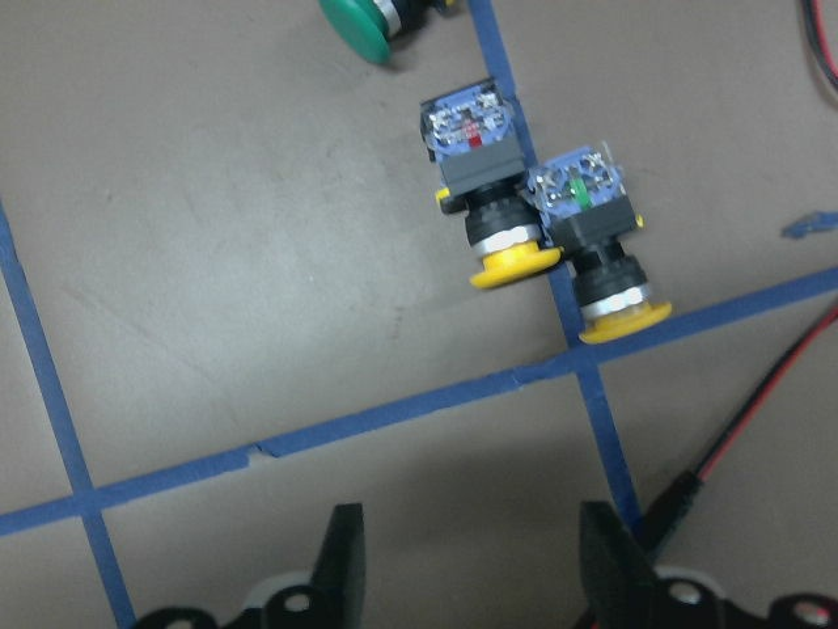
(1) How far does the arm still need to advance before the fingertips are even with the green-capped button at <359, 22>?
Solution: Roughly 96 mm.
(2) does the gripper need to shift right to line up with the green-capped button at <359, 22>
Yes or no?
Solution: no
